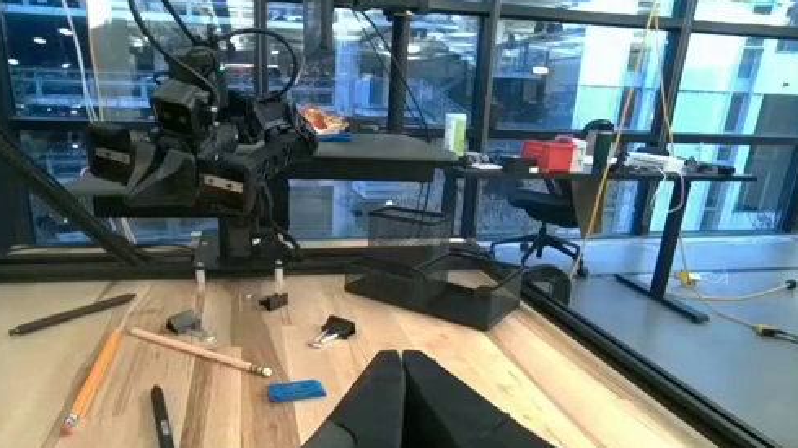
If the blue eraser at (305, 390) is going to bump into the orange pencil at (92, 383) by moving sideways, it has to move which way in the picture, right or left?
left
To crop away whatever lies beyond the orange pencil at (92, 383), on the side opposite the blue eraser at (305, 390), which edge of the image would you trim, right or left?
left
